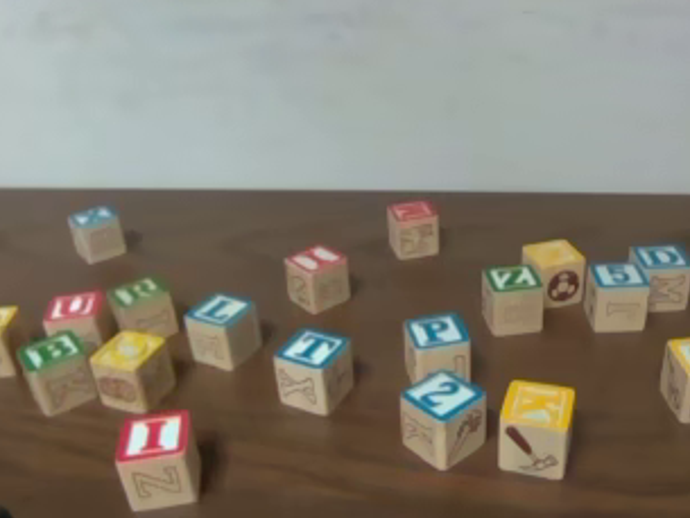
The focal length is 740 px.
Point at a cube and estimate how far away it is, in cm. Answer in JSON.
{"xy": [157, 458], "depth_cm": 31.7}
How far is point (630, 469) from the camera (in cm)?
33.8
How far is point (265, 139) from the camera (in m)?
0.63
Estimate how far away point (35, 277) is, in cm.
53.2
